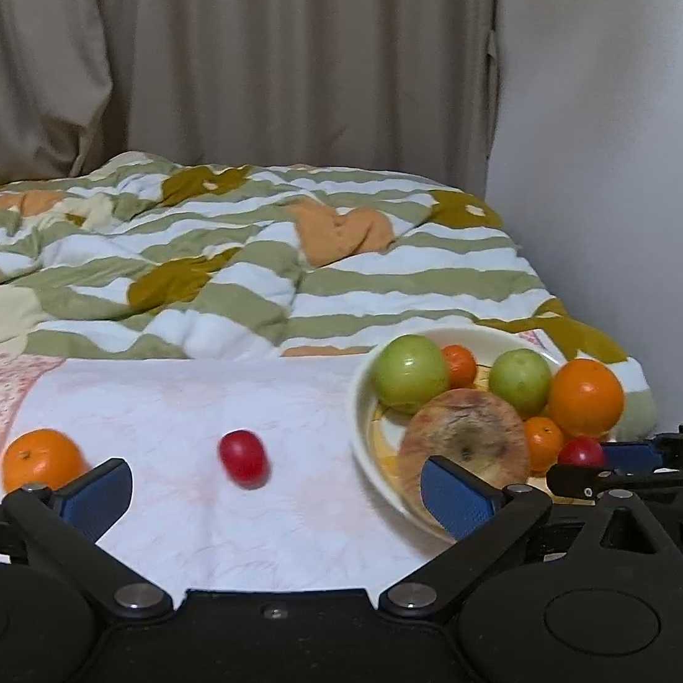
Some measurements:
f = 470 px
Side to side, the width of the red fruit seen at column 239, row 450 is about 2.8 centimetres.
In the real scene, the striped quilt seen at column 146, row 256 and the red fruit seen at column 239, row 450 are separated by 68.7 centimetres, point to point.
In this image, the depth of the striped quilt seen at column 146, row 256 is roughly 88.0 centimetres.
